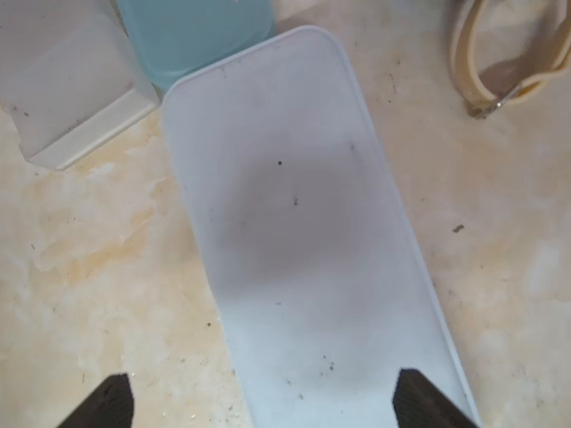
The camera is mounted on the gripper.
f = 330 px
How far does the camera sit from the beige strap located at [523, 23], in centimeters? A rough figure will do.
About 17 centimetres.
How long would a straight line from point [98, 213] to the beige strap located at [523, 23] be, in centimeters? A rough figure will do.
About 23 centimetres.
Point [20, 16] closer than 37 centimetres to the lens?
Yes.
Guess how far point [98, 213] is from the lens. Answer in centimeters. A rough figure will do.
About 18 centimetres.
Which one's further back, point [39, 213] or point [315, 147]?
Point [39, 213].
